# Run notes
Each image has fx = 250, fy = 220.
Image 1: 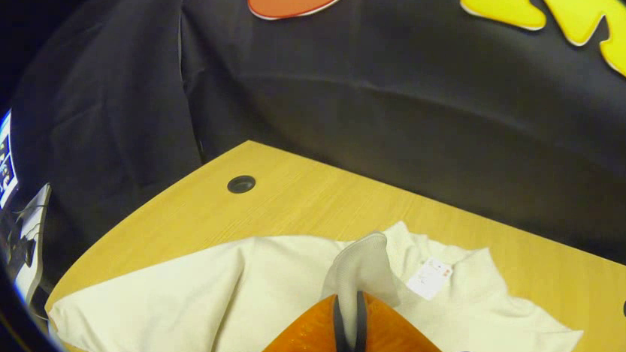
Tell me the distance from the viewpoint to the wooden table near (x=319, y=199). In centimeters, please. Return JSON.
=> {"estimate_cm": 41.2}
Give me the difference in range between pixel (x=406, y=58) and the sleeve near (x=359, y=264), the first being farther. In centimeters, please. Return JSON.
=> {"estimate_cm": 16.3}
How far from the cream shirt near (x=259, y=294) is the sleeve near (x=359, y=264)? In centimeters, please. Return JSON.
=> {"estimate_cm": 16.7}
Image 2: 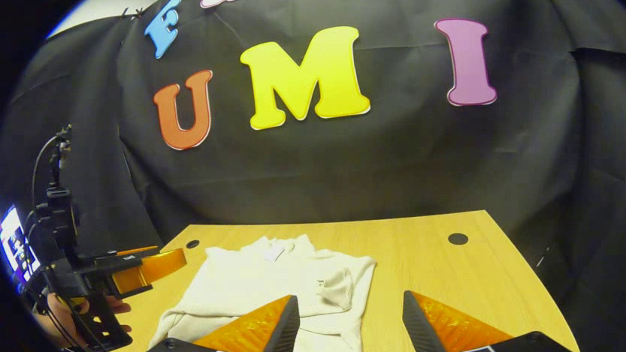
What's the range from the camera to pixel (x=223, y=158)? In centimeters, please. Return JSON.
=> {"estimate_cm": 80.6}
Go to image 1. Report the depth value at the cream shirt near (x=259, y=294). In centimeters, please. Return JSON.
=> {"estimate_cm": 24.9}
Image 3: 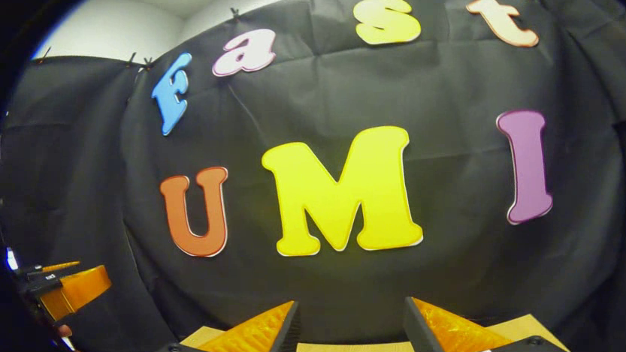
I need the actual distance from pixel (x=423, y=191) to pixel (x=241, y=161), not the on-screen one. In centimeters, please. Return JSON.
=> {"estimate_cm": 47.7}
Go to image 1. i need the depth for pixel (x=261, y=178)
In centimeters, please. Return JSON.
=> {"estimate_cm": 48.2}
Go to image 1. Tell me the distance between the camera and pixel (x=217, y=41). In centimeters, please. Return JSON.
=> {"estimate_cm": 51.5}
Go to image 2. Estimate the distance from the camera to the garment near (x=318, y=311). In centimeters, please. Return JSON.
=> {"estimate_cm": 38.5}
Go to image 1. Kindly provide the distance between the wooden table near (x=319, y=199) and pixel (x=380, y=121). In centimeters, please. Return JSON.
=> {"estimate_cm": 18.7}
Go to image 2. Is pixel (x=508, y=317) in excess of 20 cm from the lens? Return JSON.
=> {"estimate": true}
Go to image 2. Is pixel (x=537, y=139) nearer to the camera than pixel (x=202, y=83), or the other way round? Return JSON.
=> {"estimate": "pixel (x=537, y=139)"}
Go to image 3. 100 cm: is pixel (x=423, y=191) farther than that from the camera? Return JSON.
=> {"estimate": false}
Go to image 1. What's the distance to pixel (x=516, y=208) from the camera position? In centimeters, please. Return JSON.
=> {"estimate_cm": 29.9}
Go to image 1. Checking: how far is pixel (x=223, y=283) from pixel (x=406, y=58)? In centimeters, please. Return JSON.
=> {"estimate_cm": 43.0}
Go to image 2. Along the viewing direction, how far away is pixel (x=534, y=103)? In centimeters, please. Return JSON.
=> {"estimate_cm": 46.7}
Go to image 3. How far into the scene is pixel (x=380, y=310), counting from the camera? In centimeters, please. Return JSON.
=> {"estimate_cm": 50.8}
